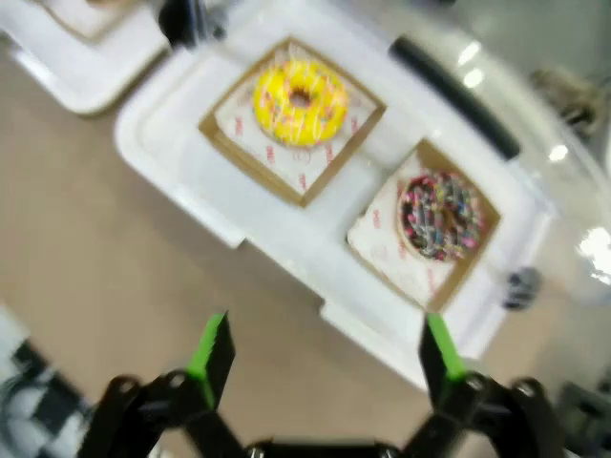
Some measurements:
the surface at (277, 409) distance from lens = 13 in
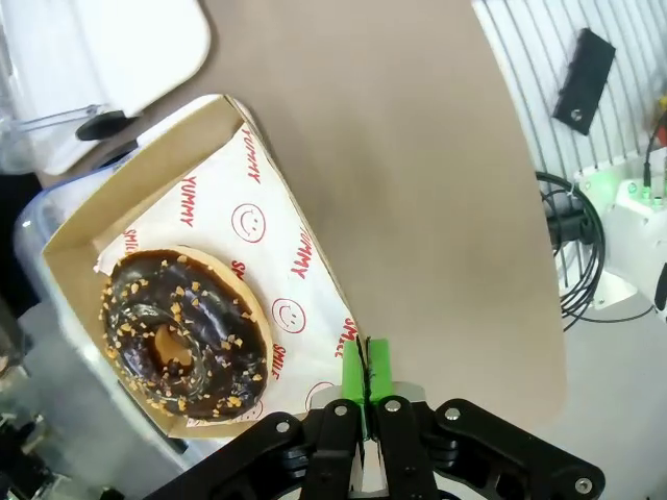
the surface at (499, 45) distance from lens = 16 in
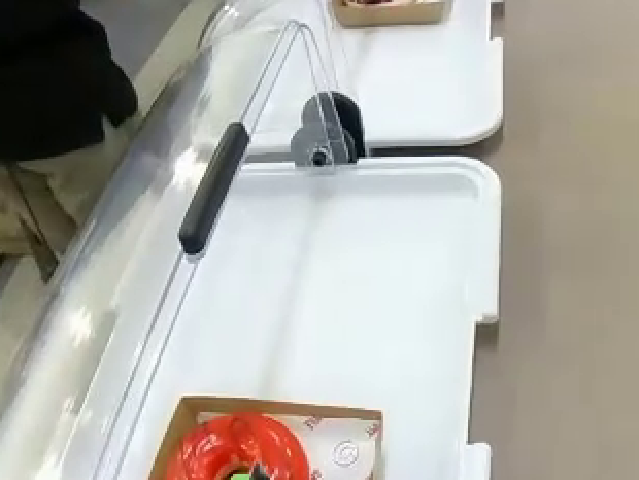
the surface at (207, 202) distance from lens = 15 in
